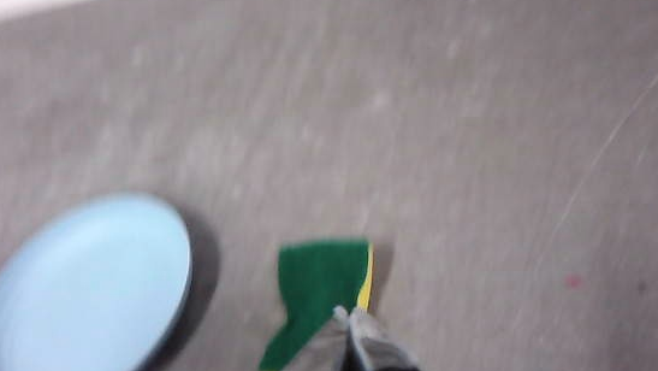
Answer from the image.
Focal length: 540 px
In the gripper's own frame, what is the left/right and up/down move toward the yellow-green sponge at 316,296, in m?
left 0.021 metres; down 0.103 metres
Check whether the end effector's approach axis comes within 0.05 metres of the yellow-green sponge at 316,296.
no
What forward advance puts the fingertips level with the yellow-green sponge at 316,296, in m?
0.200 metres
